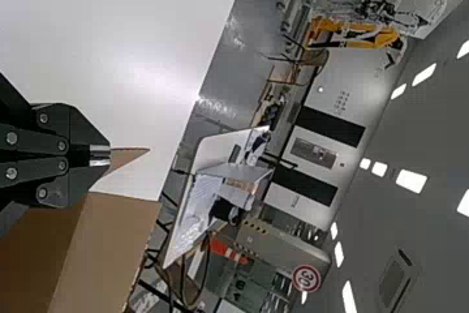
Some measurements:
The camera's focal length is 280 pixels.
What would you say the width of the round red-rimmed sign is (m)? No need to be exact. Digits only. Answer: 0.4
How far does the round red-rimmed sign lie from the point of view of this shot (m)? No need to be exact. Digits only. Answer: 4.6
